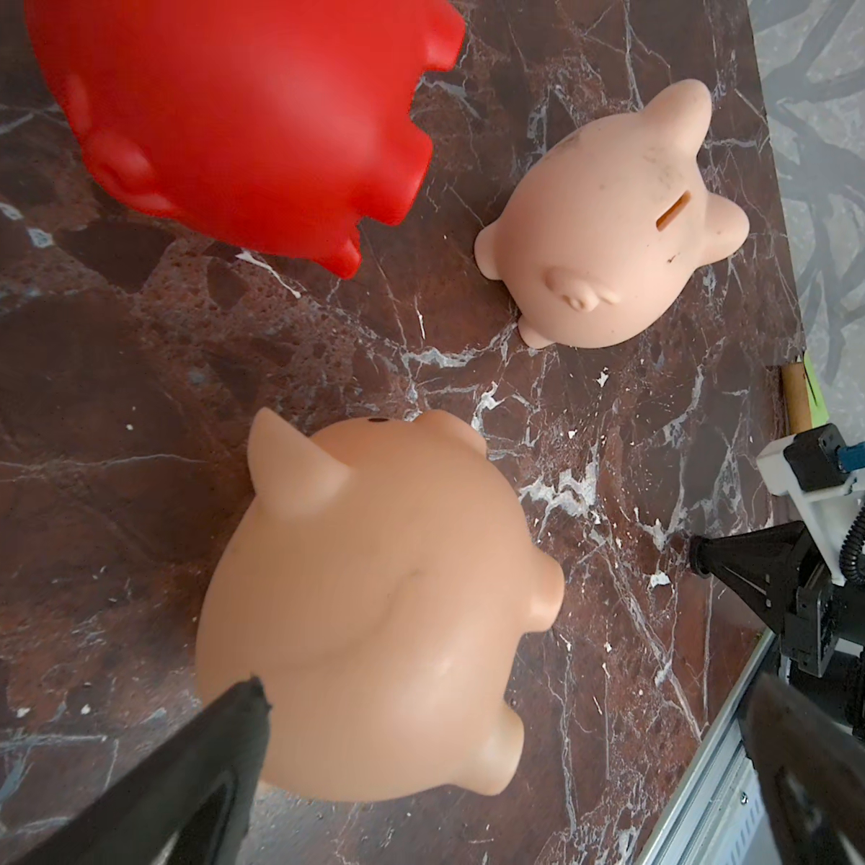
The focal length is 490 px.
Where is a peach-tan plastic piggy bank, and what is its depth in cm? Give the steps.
Location: (386, 581)
Edge pixels: (220, 562), (517, 642)
Size in the image = sqrt((517 - 220)^2 + (642 - 562)^2) = 308 px
Real size: about 8.7 cm
Depth = focal length * real size / size in the image = 490 * 8.7 / 308 = 13.8 cm
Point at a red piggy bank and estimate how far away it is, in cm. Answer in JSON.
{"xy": [236, 106], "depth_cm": 12.0}
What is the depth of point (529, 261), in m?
0.236
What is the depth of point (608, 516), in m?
0.343
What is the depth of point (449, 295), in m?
0.262
